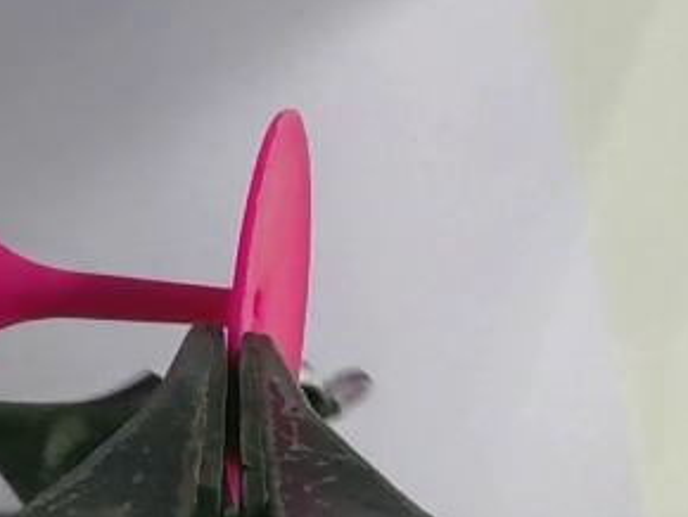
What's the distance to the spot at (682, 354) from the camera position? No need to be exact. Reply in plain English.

Seen from the camera, the spot at (682, 354) lies at a depth of 104cm.

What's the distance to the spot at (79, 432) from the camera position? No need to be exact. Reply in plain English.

Seen from the camera, the spot at (79, 432) lies at a depth of 48cm.

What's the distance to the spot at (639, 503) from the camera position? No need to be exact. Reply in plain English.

Seen from the camera, the spot at (639, 503) lies at a depth of 102cm.

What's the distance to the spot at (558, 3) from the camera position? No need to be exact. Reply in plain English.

Seen from the camera, the spot at (558, 3) lies at a depth of 100cm.

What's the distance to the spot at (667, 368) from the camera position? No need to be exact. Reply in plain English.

Seen from the camera, the spot at (667, 368) lies at a depth of 104cm.

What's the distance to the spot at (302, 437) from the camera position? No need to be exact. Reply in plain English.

Seen from the camera, the spot at (302, 437) lies at a depth of 10cm.

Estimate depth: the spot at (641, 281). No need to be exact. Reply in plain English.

Along the camera's viewing axis, the spot at (641, 281) is 103cm out.

